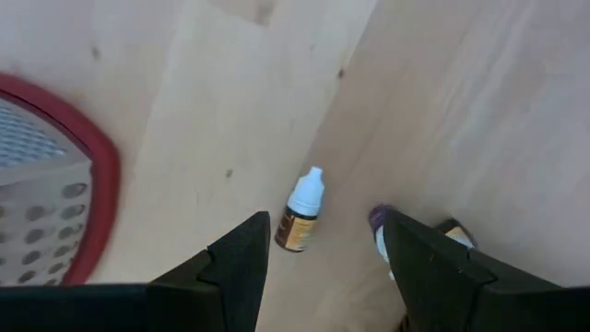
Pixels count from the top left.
Measure the straight-line distance from the little bottles near (300, 215) to pixel (395, 81). In m, please. Format: JSON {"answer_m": 0.083}
What's the distance from my viewpoint to the little bottles near (300, 215)? In m, please. Format: JSON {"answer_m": 0.156}
distance from pixel (206, 209) to pixel (224, 104)? In m, please. Format: JSON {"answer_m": 0.062}
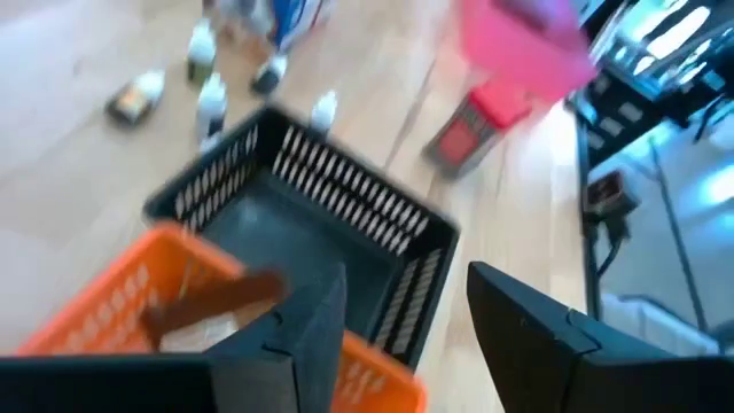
Measure the straight-line distance from pixel (695, 281) to the tan packet near (212, 301). In m, please. Format: JSON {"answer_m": 2.625}
What's the distance from my viewpoint to pixel (70, 318)? In m, please. Format: JSON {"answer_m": 0.140}
distance from pixel (70, 318) to pixel (507, 337)? In m, please. Format: JSON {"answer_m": 0.156}
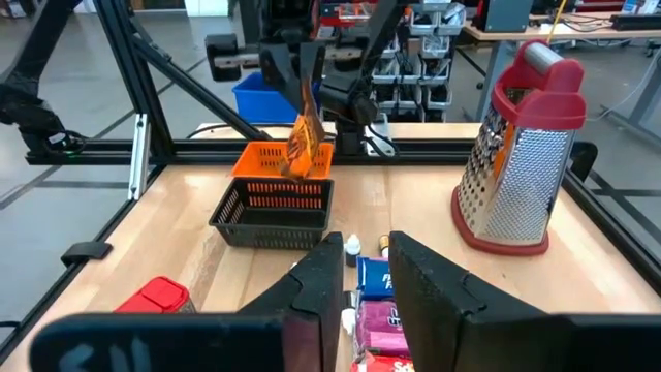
Measure the straight-line distance from the packet near (303, 145) to pixel (482, 60). In m, please. Format: JSON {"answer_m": 3.893}
What's the distance from my viewpoint to the packet near (303, 145)? In m, please. Format: JSON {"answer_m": 0.362}
distance from pixel (591, 137) to the cartons near (377, 309)? In m, please. Format: JSON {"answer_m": 2.987}
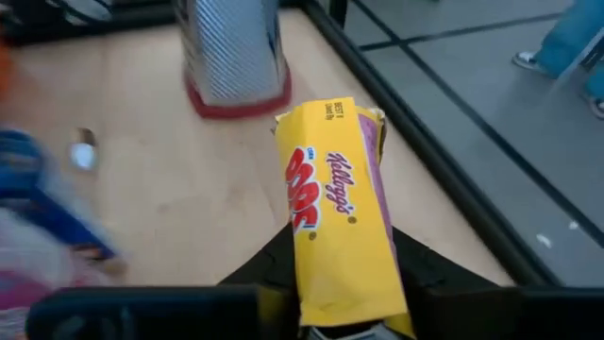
Measure the straight-line distance from the yellow carton near (337, 212) to pixel (403, 168). In m, please. Format: JSON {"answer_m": 0.258}
What's the distance from my viewpoint to pixel (58, 160)? In m, please. Format: JSON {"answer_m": 0.290}
distance from pixel (489, 134) to pixel (87, 258)? In m, please. Format: JSON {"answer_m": 1.787}
